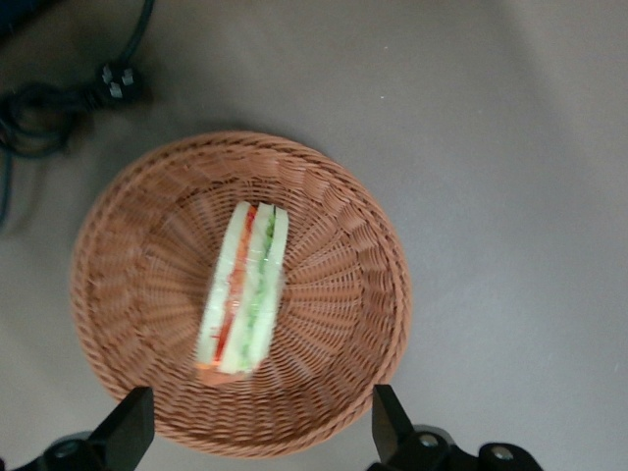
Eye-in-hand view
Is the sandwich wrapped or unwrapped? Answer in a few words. Wrapped in clear plastic
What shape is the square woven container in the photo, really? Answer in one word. Round
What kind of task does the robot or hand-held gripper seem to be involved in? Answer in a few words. Picking or placing a sandwich
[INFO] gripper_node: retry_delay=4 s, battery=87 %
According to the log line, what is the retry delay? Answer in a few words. 4 s
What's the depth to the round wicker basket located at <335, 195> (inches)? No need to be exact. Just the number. 13
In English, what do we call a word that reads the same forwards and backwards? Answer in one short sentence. It is called a palindrome.
